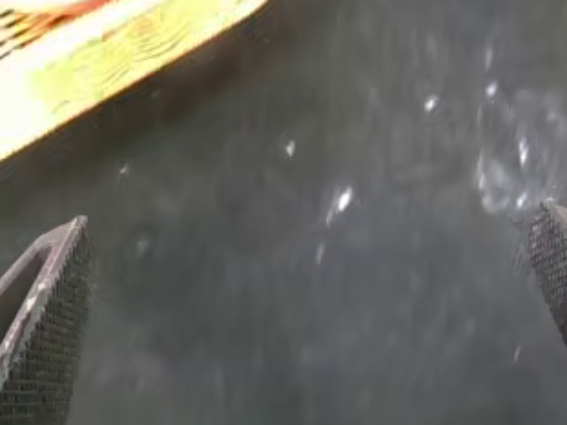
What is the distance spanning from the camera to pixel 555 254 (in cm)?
11.0

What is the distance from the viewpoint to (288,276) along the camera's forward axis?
269 millimetres

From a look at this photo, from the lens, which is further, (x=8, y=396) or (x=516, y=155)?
(x=516, y=155)

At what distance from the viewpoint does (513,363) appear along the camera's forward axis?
0.937 feet

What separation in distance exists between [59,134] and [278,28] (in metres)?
0.114

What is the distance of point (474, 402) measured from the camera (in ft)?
0.912

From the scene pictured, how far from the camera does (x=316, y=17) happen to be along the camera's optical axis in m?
0.294

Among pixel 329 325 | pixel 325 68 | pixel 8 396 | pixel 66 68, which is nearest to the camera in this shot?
pixel 8 396

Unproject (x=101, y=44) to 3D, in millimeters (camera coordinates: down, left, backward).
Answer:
(-60, 66, -215)

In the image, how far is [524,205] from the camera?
302mm

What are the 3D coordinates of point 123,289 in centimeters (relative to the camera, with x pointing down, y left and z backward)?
(3.3, 7.0, -25.2)

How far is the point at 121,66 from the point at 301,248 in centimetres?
11.2

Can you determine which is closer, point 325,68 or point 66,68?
point 66,68

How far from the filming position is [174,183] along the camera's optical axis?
265 millimetres

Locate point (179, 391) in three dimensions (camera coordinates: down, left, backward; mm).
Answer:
(78, 45, -250)

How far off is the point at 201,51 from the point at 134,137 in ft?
0.170

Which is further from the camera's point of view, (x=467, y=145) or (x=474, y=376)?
(x=467, y=145)

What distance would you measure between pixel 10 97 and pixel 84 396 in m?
0.124

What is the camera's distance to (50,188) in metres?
0.252

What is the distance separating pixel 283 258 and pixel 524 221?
0.126 m

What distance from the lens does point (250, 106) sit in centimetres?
27.9

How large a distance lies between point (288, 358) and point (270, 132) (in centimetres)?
10.5

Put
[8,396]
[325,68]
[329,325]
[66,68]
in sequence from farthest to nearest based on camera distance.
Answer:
[325,68]
[329,325]
[66,68]
[8,396]
